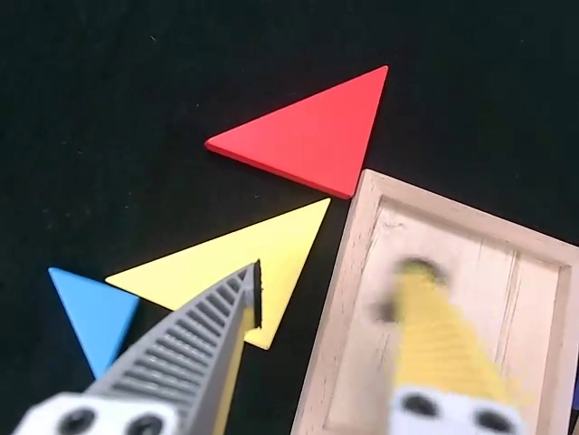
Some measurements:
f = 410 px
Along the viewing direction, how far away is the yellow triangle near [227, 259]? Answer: around 16.3 centimetres
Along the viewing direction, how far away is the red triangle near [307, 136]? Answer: around 17.7 centimetres
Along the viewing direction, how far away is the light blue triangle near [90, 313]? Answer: around 15.0 centimetres
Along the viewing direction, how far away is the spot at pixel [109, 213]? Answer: around 16.5 centimetres
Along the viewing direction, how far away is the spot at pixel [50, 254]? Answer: around 15.8 centimetres
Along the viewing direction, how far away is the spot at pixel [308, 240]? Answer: around 17.0 centimetres
